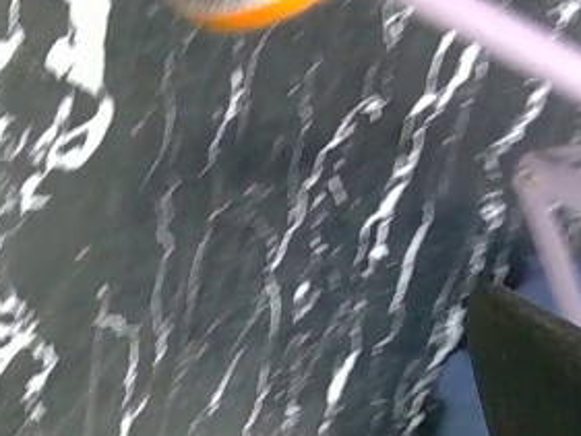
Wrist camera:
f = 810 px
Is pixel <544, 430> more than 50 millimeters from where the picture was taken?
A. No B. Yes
B
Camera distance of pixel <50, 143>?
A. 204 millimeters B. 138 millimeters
A
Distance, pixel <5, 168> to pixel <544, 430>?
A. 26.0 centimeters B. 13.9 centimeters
B
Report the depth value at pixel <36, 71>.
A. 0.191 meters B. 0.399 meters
A
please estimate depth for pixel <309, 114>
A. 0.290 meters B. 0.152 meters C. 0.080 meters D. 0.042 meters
A
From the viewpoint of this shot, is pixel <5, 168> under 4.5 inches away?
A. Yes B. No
B
